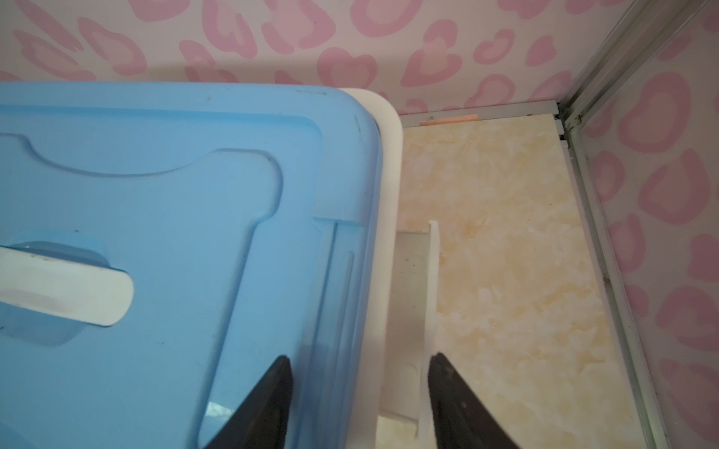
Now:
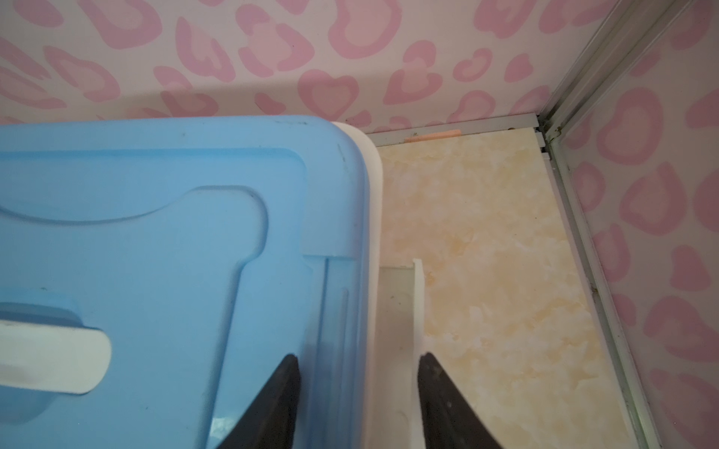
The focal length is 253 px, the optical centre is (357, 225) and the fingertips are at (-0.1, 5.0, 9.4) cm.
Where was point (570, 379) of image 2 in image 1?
[576, 362]
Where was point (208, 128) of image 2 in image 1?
[230, 93]
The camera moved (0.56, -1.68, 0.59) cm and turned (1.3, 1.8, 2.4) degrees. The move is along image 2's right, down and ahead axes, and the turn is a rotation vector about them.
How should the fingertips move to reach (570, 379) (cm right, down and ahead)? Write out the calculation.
Match in image 1: (576, 362)
Lens distortion: small
Without the rotation = (576, 362) rotated by (-1.3, -1.8, -2.4) degrees = (570, 357)
Shift in y = 357 - 379 = -22 px
Pixels from centre = 357 - 225 = 132 px
Depth = (focal length · move down - pixels from centre · move ahead) / shift = (253 · (-1.68) - 132 · 0.59) / (-22) = (-425.04 - 77.88) / (-22) = -502.92 / (-22) = 22.9 cm
Right of the camera ≈ 19.4 cm
Down from the camera ≈ 13.2 cm
From the fingertips = (right, down, depth) - fingertips = (19.4, 13.2, 22.9) - (-0.1, 5.0, 9.4) = (19.5, 8.2, 13.5) cm
Would the fingertips close on that exact spot? no
